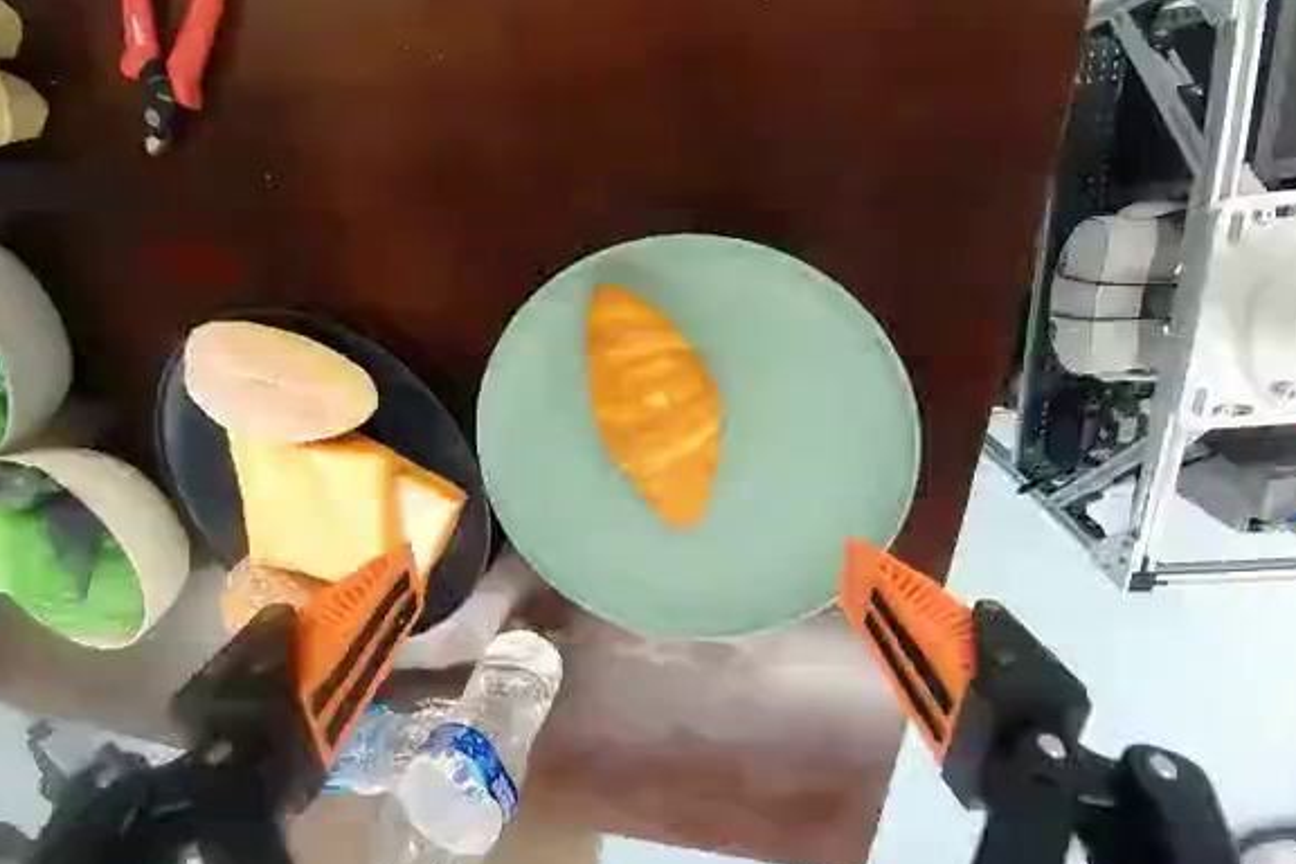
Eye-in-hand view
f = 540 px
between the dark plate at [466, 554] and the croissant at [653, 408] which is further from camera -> The dark plate.
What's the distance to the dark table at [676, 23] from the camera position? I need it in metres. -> Approximately 0.248 m.
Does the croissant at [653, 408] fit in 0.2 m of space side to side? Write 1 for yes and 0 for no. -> 1
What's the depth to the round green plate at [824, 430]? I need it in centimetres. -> Approximately 30.3 cm.
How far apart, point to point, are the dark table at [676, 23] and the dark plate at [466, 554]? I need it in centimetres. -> Approximately 33.3 cm.
